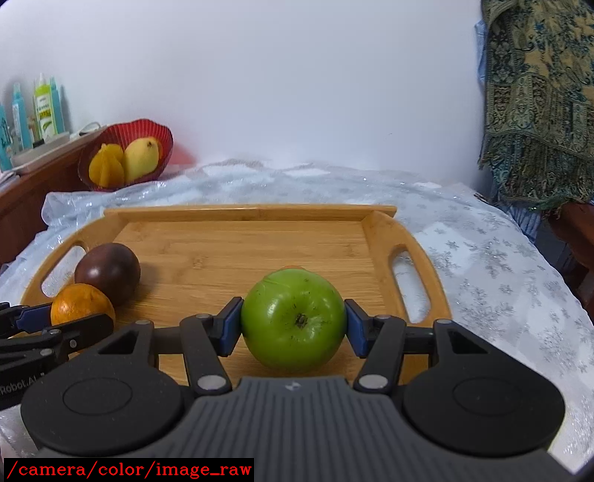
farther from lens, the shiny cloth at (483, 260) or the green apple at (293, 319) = the shiny cloth
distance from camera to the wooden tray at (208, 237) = 11.5 in
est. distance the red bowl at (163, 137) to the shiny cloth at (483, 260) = 24.0 in
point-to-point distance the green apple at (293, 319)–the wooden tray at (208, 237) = 8.1 in
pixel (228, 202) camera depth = 15.4 in
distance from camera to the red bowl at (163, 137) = 20.4 in
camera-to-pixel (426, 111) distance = 20.8 in
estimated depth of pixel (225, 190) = 17.0 in
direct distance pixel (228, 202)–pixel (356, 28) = 17.8 in
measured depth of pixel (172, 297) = 8.6 in
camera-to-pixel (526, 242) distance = 12.6 in
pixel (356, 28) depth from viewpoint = 17.6 in
